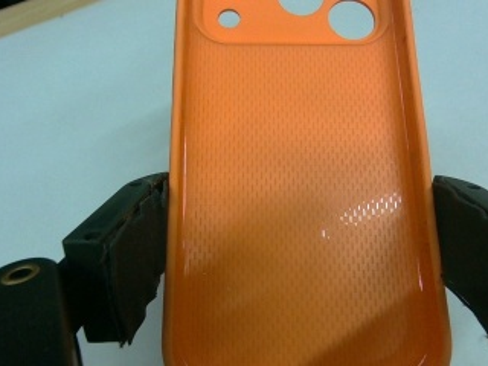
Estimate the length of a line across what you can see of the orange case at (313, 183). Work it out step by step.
Actual span: about 6.7 cm
Edges: (171, 183), (429, 183)
Apparent span = 429 - 171 = 258 px
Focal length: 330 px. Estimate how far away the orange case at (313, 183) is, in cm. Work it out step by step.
Depth = focal length * actual span / apparent span = 330 * 6.7 / 258 = 8.6 cm
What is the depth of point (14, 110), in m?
0.220
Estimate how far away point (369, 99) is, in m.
0.093
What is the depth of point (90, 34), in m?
0.261
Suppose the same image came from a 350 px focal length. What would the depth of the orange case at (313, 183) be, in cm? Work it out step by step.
Depth = focal length * actual span / apparent span = 350 * 6.7 / 258 = 9.1 cm
